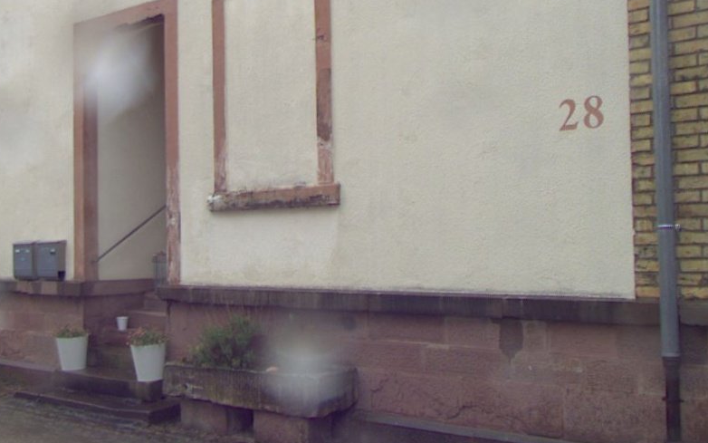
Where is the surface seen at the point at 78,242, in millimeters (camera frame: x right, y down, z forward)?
(-2972, 219, 9402)

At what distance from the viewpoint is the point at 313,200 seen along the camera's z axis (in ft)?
24.7

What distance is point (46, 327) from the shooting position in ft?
31.8

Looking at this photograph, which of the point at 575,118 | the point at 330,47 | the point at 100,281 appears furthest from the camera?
the point at 100,281

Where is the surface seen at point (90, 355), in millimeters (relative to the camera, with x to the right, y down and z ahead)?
(-2786, 1375, 9232)

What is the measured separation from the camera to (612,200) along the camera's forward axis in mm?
6203

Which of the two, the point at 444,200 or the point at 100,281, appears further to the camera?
the point at 100,281

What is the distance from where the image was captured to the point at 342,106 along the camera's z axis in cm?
742

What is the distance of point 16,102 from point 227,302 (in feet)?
13.5

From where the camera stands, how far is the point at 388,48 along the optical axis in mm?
7193

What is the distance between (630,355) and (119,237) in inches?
224

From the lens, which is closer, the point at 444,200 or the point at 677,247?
the point at 677,247

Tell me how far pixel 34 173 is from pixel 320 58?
4183 mm

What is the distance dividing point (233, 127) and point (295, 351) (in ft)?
7.05

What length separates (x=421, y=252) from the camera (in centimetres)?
699

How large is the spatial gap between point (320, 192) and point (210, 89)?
1667 mm

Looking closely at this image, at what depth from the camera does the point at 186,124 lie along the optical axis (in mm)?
8472

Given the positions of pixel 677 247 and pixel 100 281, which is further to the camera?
pixel 100 281

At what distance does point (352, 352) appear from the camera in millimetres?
7292

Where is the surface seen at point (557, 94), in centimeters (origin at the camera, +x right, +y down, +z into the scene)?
(134, -83, 643)

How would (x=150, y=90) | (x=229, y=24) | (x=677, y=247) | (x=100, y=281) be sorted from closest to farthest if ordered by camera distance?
(x=677, y=247) < (x=229, y=24) < (x=100, y=281) < (x=150, y=90)

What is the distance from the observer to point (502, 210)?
6.63 m

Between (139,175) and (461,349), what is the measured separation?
479 cm
